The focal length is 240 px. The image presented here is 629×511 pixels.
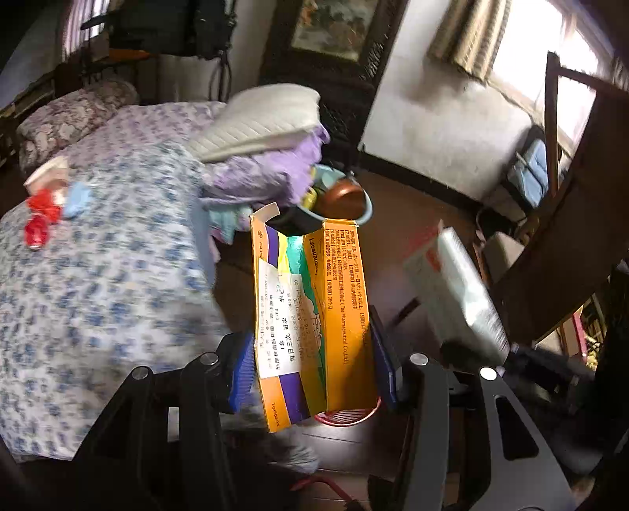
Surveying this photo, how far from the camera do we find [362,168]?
1.531m

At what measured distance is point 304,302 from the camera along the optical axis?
0.398 feet

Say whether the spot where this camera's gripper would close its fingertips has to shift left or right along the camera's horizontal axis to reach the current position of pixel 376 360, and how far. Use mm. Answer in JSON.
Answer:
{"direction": "right", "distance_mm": 26}

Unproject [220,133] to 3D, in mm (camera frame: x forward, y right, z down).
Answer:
(533, -241, -302)

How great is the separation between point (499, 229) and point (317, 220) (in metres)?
1.536

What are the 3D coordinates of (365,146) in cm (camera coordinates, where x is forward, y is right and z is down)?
(142.4, 32.0, -67.5)

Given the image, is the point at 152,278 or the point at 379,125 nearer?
the point at 152,278

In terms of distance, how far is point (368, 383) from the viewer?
0.301 ft

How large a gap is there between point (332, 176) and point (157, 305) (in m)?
0.934

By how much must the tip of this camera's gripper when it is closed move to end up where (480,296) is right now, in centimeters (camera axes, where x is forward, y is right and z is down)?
(0.2, 11.1, -0.5)

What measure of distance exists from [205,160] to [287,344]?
22.90 inches

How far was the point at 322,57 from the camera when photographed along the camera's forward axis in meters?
0.881

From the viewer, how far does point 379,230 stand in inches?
45.87

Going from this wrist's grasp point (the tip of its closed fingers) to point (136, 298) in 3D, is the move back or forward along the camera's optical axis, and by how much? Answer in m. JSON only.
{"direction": "forward", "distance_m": 0.067}

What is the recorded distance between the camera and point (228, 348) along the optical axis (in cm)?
8.6

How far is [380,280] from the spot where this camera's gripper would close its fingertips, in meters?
0.875

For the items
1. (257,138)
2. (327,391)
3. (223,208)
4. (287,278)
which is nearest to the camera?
(327,391)

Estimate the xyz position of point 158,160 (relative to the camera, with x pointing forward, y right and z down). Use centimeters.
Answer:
(35.1, -28.5, -16.6)

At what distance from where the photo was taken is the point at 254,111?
21.90 inches

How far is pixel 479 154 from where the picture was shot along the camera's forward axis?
4.060 ft

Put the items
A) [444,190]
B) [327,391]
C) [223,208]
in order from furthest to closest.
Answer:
[444,190], [223,208], [327,391]

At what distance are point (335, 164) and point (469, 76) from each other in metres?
0.944

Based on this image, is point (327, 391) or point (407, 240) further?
point (407, 240)

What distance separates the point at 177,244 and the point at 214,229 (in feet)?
1.222

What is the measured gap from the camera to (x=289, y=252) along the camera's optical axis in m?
0.133

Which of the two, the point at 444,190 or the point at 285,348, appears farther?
the point at 444,190

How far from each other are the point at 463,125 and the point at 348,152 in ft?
2.562
